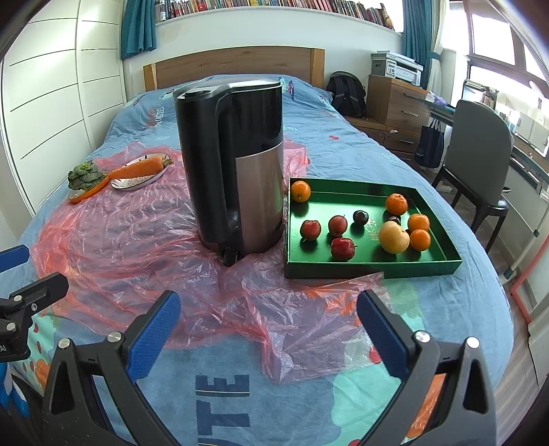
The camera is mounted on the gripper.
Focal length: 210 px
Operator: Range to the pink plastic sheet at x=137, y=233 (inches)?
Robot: 13.2
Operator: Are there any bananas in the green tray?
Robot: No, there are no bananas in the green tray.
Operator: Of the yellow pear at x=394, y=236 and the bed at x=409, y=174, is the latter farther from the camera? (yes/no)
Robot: yes
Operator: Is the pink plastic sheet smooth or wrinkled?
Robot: Wrinkled
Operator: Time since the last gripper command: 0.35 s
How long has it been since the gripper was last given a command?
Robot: It has been 0.35 s since the last gripper command.
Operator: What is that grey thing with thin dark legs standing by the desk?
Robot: A chair
